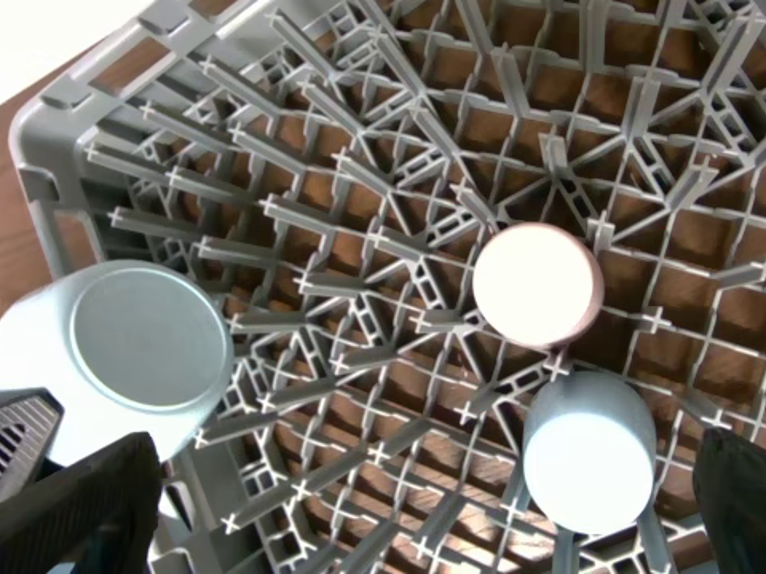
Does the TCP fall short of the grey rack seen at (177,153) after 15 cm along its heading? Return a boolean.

true

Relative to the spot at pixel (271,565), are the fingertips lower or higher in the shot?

higher

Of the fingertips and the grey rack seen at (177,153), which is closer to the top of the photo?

the grey rack seen at (177,153)

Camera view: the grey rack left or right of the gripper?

left

